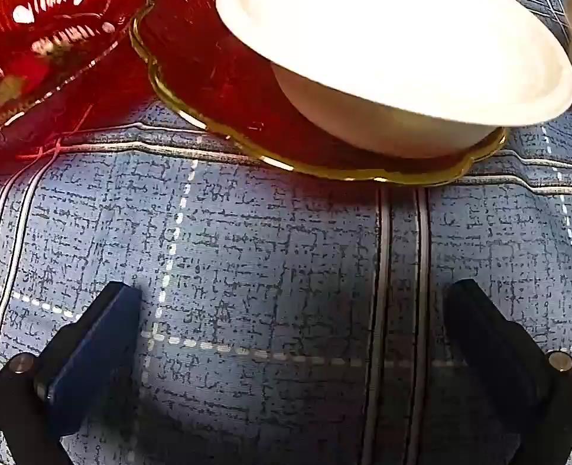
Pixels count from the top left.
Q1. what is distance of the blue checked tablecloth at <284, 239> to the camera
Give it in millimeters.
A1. It's 122 mm away.

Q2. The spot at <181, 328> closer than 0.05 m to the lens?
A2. nope

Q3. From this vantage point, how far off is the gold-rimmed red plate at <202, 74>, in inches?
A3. About 5.4 in from the camera.

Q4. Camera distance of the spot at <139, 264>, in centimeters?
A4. I'd estimate 11.7 cm.

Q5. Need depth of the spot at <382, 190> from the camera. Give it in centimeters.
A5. Somewhere near 12.9 cm.

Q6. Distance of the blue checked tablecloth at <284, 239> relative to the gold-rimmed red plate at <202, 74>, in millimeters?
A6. They're about 75 mm apart.

